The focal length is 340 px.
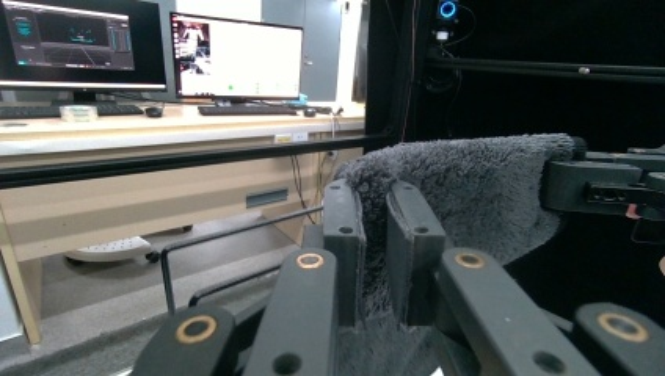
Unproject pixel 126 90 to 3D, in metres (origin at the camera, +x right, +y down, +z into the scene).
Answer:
(-0.875, -0.416, 1.430)

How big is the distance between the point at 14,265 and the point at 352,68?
4.655 m

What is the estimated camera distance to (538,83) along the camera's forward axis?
3.715 feet

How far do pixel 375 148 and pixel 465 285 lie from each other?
140.7cm

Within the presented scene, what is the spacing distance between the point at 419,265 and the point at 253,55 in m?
1.727

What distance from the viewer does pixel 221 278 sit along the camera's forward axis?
1.588 metres

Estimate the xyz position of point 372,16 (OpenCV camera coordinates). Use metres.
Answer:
(0.148, -0.645, 1.271)

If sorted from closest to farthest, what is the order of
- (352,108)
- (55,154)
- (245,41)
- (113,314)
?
1. (55,154)
2. (113,314)
3. (245,41)
4. (352,108)

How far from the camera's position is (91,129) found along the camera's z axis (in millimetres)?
1078

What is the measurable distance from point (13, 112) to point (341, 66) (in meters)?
4.326

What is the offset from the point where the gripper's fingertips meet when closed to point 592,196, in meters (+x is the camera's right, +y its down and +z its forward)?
(0.112, -0.004, 0.045)

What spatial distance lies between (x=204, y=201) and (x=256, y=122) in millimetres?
389

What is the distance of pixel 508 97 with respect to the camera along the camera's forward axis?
1.222m

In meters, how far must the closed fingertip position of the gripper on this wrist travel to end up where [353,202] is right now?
0.020

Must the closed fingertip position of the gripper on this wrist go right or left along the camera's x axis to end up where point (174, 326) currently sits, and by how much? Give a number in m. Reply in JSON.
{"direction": "left", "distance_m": 0.036}

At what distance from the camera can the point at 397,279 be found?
3.32 inches

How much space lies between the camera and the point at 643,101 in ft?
3.056

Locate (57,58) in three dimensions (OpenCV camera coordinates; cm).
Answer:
(-103.5, -48.7, 126.7)

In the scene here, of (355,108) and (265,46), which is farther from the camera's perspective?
(355,108)

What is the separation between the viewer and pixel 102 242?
1.214 meters

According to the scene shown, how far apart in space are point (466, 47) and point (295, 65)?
832 millimetres

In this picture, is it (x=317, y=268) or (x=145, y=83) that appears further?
(x=145, y=83)

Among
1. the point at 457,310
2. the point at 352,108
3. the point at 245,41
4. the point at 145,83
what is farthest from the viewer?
the point at 352,108

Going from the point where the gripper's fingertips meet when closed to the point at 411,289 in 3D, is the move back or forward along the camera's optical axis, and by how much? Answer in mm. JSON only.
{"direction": "back", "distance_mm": 35}

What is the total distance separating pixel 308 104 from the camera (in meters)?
1.878

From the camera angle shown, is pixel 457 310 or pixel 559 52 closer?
pixel 457 310

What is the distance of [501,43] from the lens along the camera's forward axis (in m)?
1.219
